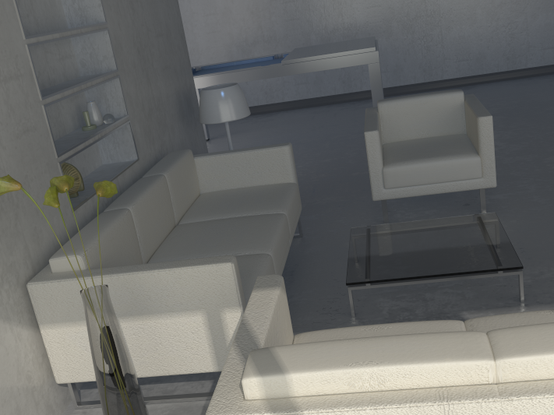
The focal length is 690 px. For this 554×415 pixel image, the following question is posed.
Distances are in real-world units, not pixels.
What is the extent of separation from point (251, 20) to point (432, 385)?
300 inches

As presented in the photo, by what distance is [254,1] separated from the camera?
8546 mm

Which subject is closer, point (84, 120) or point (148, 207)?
point (148, 207)

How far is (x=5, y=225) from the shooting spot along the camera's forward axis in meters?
2.56

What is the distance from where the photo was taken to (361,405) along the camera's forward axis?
1500 mm

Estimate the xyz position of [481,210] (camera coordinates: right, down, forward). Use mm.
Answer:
(1252, 19, 4200)

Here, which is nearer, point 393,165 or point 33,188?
point 33,188

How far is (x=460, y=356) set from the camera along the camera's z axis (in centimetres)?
151

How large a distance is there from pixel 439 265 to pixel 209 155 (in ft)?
5.60

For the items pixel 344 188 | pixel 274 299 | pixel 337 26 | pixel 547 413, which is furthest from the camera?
pixel 337 26

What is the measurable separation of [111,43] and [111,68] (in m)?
0.14

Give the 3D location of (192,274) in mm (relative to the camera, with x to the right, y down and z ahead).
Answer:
(-302, 241, 2484)

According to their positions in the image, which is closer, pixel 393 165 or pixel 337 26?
pixel 393 165

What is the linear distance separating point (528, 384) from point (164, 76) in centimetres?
360

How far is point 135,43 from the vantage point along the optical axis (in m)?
4.13

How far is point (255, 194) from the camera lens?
4005 millimetres

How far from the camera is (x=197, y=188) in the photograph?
4.22 m

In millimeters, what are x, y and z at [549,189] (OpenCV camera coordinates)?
(1751, -115, 4410)

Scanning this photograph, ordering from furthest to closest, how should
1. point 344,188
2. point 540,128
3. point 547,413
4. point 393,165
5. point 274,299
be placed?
1. point 540,128
2. point 344,188
3. point 393,165
4. point 274,299
5. point 547,413

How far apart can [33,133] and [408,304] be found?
1813 millimetres

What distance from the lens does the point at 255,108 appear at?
29.4 ft

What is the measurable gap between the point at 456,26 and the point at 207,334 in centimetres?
679

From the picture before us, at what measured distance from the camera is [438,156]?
4.15m
